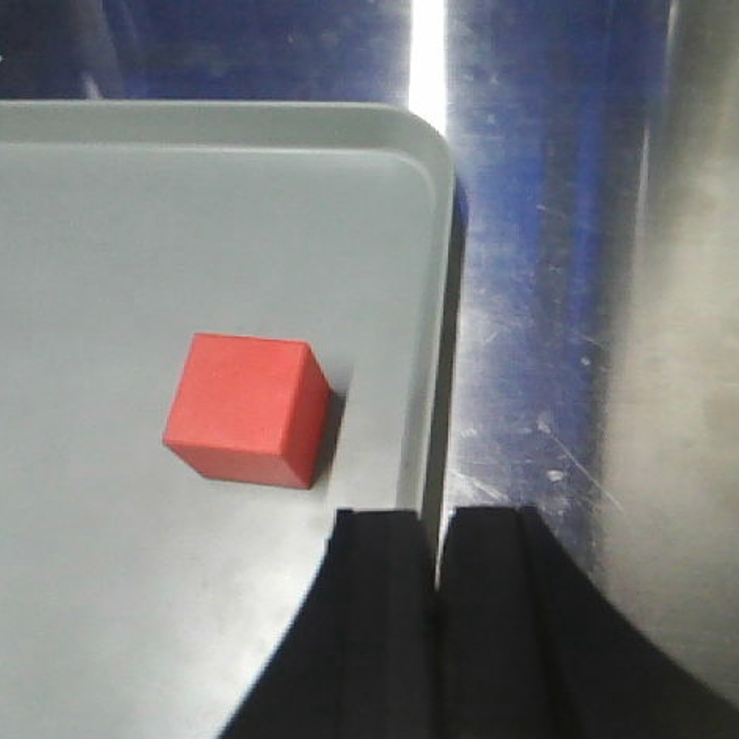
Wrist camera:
Operator: Do you know how wide the red block at x=249, y=409 is in inches? Return JSON.
Robot: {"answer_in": 1.8}
Operator: From where this photo was taken, how far away is the shallow grey tray at x=115, y=590 in inches? Return JSON.
Robot: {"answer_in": 9.4}
Operator: How far is the red block at x=249, y=409 from where the picture was taken in inches? Return JSON.
Robot: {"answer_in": 8.7}
